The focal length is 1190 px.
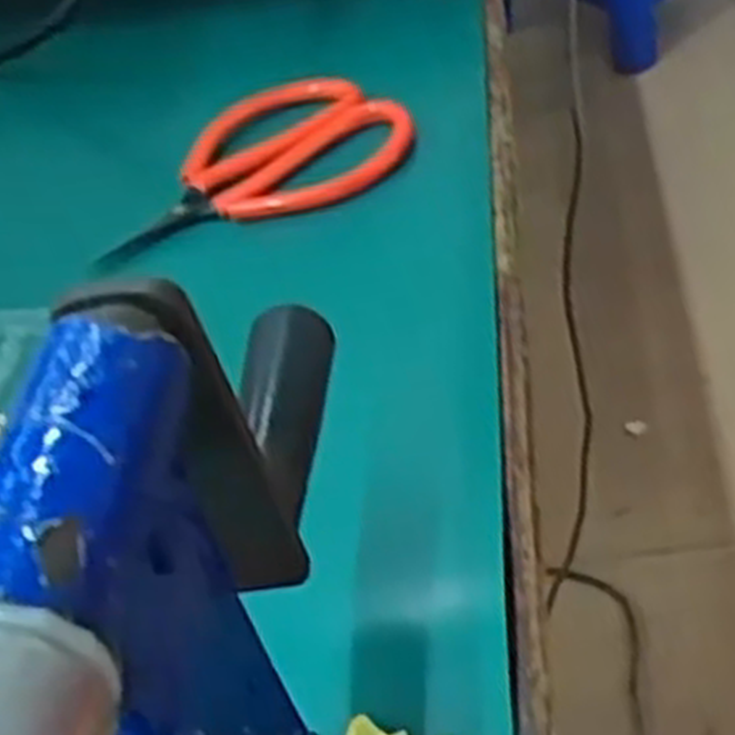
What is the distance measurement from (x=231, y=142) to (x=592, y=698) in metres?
0.69

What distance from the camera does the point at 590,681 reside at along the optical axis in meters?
0.99

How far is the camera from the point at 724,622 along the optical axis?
107.2cm

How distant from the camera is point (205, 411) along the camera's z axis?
0.605 ft

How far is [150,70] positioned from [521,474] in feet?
0.97

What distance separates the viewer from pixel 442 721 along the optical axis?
29.2 cm

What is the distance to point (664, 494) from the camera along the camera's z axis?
1206mm

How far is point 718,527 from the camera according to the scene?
1.16 metres

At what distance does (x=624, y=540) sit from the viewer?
1174 mm

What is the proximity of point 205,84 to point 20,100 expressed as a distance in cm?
7.5

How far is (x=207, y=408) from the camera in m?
0.18

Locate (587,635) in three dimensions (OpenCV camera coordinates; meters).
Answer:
(0.194, 0.237, 1.022)

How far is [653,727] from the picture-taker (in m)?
0.99

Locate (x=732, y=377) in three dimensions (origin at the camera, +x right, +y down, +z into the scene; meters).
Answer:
(0.422, 0.011, 1.340)

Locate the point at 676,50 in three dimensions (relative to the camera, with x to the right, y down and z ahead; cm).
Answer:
(46.9, -48.0, 179.7)

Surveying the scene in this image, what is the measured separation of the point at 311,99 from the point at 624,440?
901 mm
